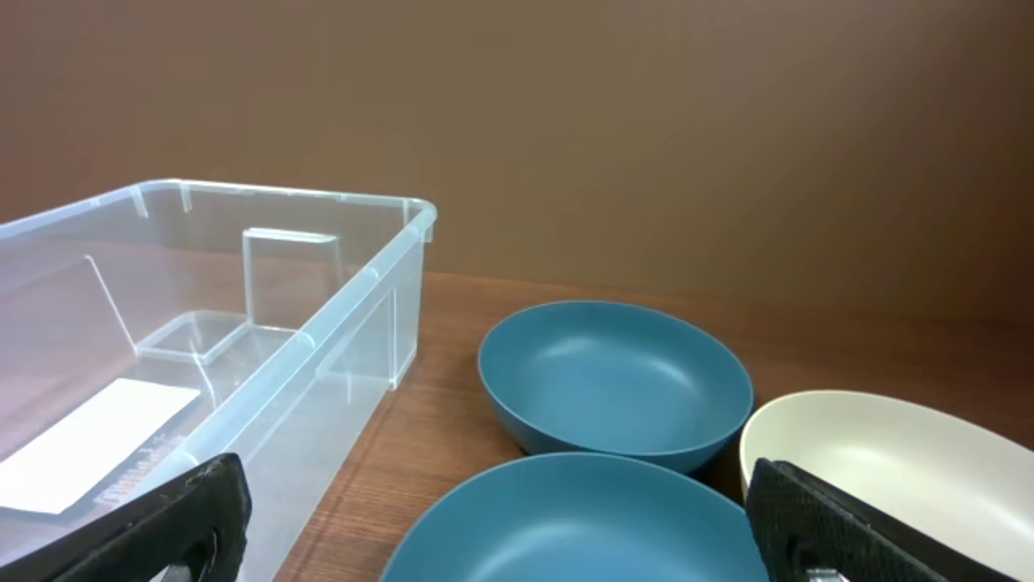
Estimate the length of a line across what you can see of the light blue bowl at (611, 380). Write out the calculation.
Real size ≈ 19.6 cm
Edge pixels: (479, 366), (751, 399)
Size in the image = √((751 - 479)² + (399 - 366)²) = 274 px
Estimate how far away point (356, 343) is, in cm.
30.4
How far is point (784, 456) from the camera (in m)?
0.337
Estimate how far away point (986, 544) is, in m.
0.309
